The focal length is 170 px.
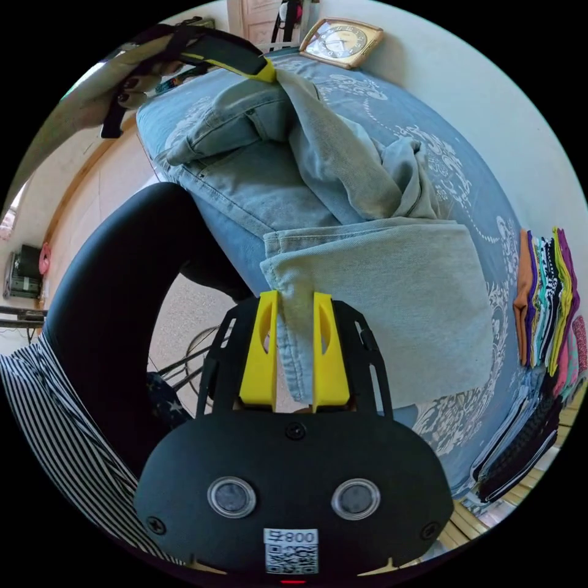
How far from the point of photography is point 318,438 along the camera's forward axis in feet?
0.14

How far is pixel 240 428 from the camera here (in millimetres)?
44
